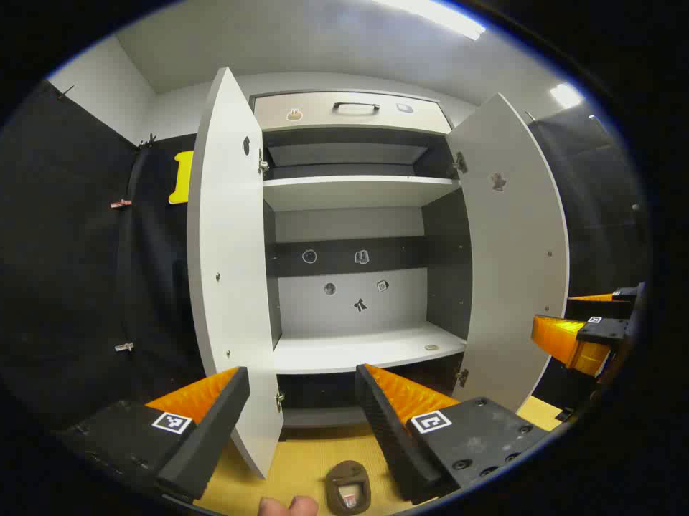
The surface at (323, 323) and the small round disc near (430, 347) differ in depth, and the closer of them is the small round disc near (430, 347).
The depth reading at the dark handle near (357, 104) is 47 centimeters.
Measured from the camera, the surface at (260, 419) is 26 centimeters away.
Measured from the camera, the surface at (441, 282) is 64 centimeters away.
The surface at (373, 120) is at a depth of 47 centimeters.
